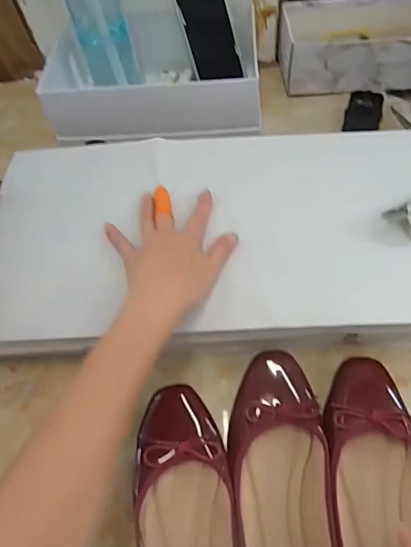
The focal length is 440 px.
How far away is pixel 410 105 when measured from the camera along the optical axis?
0.691 m

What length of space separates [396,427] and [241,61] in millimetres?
563

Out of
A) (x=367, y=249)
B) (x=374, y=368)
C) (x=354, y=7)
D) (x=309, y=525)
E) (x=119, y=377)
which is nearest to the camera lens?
(x=119, y=377)

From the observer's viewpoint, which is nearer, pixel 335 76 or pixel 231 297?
pixel 231 297

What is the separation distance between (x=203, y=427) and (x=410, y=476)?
0.644 feet

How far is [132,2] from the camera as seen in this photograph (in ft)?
2.088

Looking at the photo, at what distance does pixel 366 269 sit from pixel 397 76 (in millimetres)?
393

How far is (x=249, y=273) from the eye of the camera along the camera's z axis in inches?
18.86

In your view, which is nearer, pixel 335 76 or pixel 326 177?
pixel 326 177

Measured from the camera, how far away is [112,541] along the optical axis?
0.421 m

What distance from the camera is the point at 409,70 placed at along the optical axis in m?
0.664

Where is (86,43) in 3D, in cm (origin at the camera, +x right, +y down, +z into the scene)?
(-18.0, -34.8, 64.8)

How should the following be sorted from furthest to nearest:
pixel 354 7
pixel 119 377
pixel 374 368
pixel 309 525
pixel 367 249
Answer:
pixel 354 7
pixel 367 249
pixel 374 368
pixel 309 525
pixel 119 377

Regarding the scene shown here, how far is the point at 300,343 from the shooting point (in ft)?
1.596

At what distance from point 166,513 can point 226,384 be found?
0.130 meters

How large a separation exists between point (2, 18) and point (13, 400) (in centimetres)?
61.5

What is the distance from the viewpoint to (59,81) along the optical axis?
603 millimetres

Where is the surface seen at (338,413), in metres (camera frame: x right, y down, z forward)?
(0.126, 0.131, 0.421)

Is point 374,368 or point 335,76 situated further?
point 335,76

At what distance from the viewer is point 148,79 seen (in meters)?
0.728

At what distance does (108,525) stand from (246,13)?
679 mm

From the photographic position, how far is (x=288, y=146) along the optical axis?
0.516 meters

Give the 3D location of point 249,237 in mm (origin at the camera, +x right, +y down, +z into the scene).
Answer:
(51, -41, 497)
